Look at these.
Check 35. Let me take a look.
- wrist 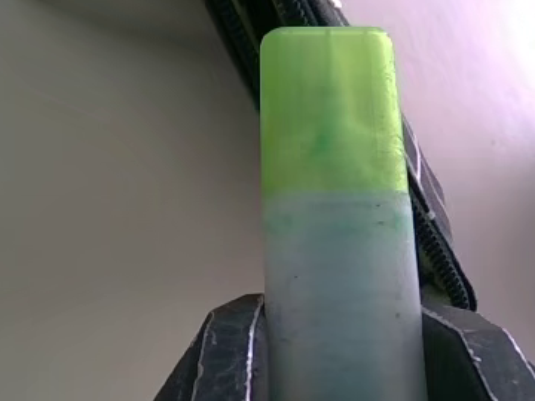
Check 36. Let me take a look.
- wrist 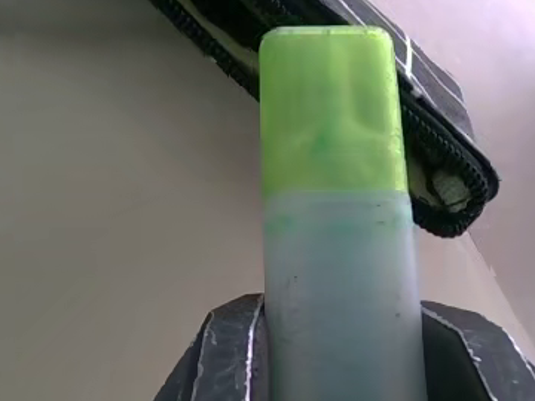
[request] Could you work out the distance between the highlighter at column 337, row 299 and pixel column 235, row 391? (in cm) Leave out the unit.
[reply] 2.3
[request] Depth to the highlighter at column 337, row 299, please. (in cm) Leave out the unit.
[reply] 8.2
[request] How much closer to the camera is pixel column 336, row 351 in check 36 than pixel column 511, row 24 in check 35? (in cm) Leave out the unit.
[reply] 29.2
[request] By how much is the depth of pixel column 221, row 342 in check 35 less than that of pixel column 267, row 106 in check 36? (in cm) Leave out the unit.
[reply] 2.0
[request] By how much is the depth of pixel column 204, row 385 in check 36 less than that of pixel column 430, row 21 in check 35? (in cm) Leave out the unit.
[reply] 24.6
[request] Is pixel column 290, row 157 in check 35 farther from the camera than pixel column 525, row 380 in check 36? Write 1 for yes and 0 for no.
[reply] 1
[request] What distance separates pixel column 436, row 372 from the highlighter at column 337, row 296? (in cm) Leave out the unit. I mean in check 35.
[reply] 1.7
